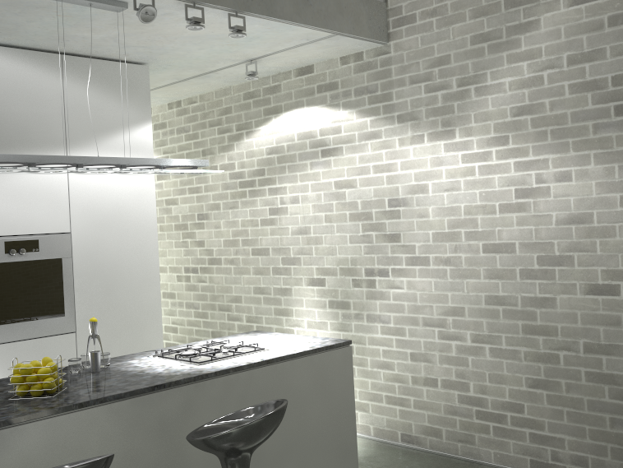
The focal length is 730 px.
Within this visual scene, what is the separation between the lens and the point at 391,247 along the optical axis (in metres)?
5.44

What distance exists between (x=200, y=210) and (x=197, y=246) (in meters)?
0.36

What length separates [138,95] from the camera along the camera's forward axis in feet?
18.4

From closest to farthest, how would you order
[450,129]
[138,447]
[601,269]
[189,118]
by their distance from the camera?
[138,447] → [601,269] → [450,129] → [189,118]

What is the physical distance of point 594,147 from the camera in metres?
4.28

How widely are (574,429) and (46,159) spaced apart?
3.45 meters

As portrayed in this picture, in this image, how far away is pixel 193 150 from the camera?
7.18 m

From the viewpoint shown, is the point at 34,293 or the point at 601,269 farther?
the point at 34,293

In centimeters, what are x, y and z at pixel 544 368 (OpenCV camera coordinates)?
(148, 85, 460)

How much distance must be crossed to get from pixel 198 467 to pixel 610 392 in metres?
2.43

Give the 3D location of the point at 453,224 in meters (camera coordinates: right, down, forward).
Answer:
(0.99, -0.07, 5.03)

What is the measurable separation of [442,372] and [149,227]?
245 cm

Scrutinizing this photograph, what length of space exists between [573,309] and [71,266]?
3.39m

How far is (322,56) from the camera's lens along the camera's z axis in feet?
18.7

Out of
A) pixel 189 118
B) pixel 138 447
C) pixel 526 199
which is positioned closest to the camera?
pixel 138 447

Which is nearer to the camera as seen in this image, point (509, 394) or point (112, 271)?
point (509, 394)

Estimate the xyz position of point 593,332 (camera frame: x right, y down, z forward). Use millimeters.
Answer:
(1701, 594, 4348)

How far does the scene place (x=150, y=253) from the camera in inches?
222

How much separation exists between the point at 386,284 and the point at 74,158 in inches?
100

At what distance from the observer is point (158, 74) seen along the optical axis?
609 centimetres

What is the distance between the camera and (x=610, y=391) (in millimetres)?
4296

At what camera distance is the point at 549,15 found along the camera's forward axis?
4.44 meters

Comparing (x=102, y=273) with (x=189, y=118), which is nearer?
(x=102, y=273)
